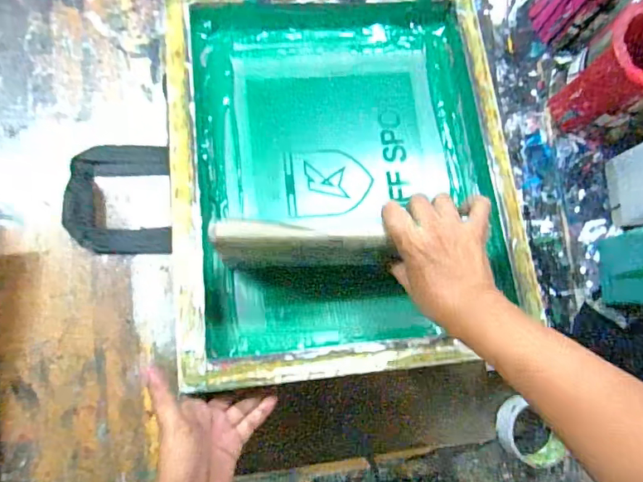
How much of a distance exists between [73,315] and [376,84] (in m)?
0.49

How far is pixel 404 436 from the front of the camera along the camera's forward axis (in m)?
0.58

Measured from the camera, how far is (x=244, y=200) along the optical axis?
578 millimetres

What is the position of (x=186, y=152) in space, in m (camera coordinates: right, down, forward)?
(-0.152, -0.098, 0.551)

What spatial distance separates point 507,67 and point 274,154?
372 millimetres

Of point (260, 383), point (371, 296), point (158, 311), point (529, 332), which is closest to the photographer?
point (529, 332)

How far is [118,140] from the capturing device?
64.4cm

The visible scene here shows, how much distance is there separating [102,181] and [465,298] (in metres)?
0.48

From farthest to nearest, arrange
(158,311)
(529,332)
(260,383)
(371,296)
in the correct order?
1. (158,311)
2. (371,296)
3. (260,383)
4. (529,332)

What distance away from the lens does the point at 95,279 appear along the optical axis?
606 millimetres

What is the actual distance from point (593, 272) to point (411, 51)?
397 mm

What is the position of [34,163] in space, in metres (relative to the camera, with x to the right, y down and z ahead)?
(-0.364, -0.096, 0.634)

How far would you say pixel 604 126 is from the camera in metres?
0.62

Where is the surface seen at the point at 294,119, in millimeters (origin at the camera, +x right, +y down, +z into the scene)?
(-33, -156, 624)

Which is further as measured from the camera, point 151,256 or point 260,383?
point 151,256

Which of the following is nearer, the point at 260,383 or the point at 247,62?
the point at 260,383

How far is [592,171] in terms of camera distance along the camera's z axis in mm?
645

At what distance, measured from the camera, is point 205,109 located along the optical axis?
0.61 metres

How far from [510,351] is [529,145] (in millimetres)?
390

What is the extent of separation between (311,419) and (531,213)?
0.42m

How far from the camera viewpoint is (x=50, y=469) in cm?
55.7

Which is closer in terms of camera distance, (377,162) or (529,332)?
(529,332)

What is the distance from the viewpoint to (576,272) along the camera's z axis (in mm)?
621
